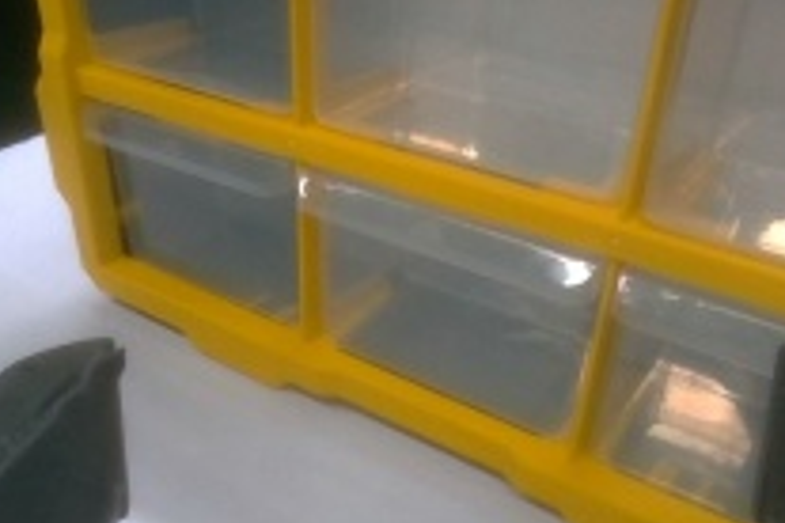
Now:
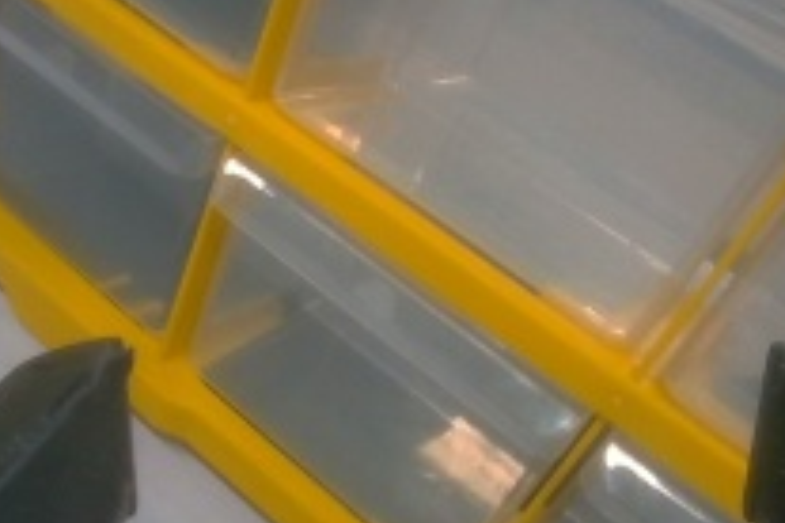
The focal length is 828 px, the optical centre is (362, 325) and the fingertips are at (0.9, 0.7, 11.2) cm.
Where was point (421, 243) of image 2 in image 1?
[447, 181]
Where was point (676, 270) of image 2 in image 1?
[631, 131]
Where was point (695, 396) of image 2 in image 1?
[673, 217]
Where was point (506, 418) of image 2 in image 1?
[546, 285]
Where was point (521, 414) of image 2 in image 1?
[556, 279]
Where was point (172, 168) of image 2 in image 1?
[265, 195]
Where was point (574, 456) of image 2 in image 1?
[605, 297]
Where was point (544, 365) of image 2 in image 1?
[557, 235]
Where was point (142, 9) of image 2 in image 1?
[216, 93]
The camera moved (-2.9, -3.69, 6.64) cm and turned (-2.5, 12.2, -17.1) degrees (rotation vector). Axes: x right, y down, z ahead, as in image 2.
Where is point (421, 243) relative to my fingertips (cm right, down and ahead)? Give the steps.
In image 1: (447, 181)
Lens distortion: small
With the camera's turn undone = (447, 181) rotated by (2.5, -12.2, 17.1) degrees = (317, 150)
Disparity in x = 317 - 421 = -104 px
Pixels from centre = 317 - 362 = -45 px
Depth = (focal length * move right - pixels from centre * move ahead) / disparity = (828 * (-2.9) - (-45) * 6.64) / (-104) = (-2401.2 - (-298.8)) / (-104) = -2102.4 / (-104) = 20.2 cm
Right of the camera = (x - centre x) * depth / focal length = (421 - 362) * 20.2 / 828 = 1.4 cm
Down from the camera = (y - centre y) * depth / focal length = (243 - 325) * 20.2 / 828 = -2.0 cm
From the fingertips = (right, down, depth) - fingertips = (1.4, -2.0, 20.2) - (0.9, 0.7, 11.2) = (0.5, -2.7, 9.0) cm
Is that point where the fingertips would close? no
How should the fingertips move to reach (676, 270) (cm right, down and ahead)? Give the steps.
In image 1: (631, 131)
Lens distortion: small
With the camera's turn undone = (631, 131) rotated by (2.5, -12.2, 17.1) degrees = (498, 163)
Disparity in x = 498 - 676 = -178 px
Pixels from centre = 498 - 362 = 136 px
Depth = (focal length * move right - pixels from centre * move ahead) / disparity = (828 * (-2.9) - 136 * 6.64) / (-178) = (-2401.2 - 903.04) / (-178) = -3304.24 / (-178) = 18.6 cm
Right of the camera = (x - centre x) * depth / focal length = (676 - 362) * 18.6 / 828 = 7.1 cm
Down from the camera = (y - centre y) * depth / focal length = (270 - 325) * 18.6 / 828 = -1.2 cm
From the fingertips = (right, down, depth) - fingertips = (7.1, -1.2, 18.6) - (0.9, 0.7, 11.2) = (6.2, -1.9, 7.4) cm
Is that point where the fingertips would close? no
